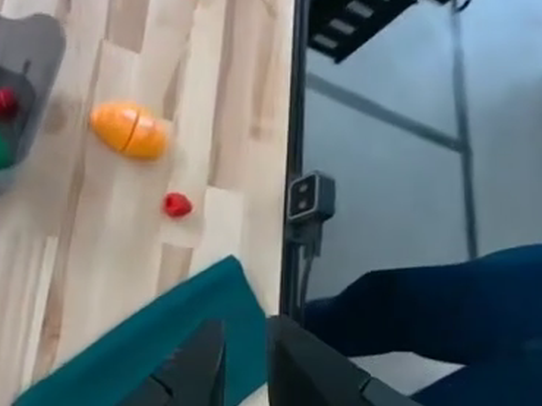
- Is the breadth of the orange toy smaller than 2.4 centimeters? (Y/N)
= N.
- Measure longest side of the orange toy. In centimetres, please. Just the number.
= 7.2
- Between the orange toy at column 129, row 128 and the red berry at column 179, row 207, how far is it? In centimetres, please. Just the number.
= 8.4
